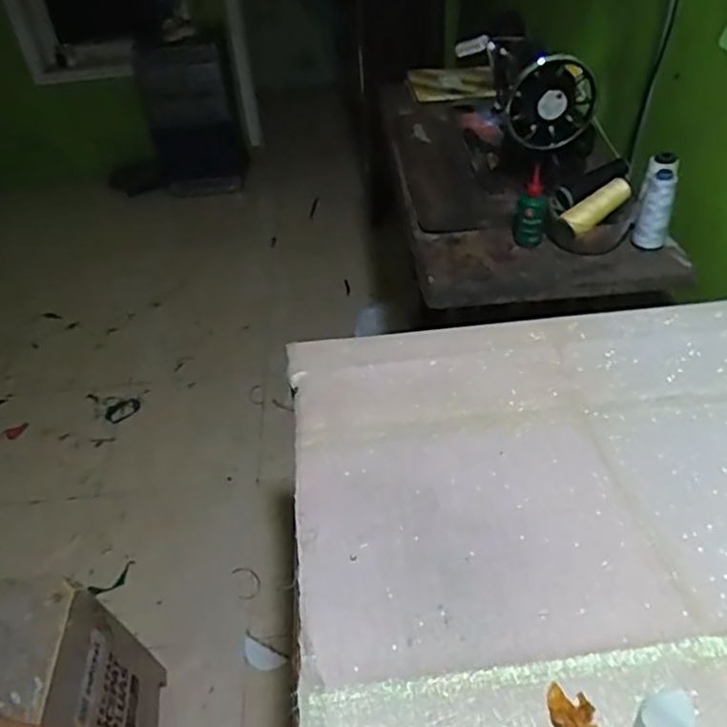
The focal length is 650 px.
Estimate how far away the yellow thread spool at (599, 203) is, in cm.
94.6
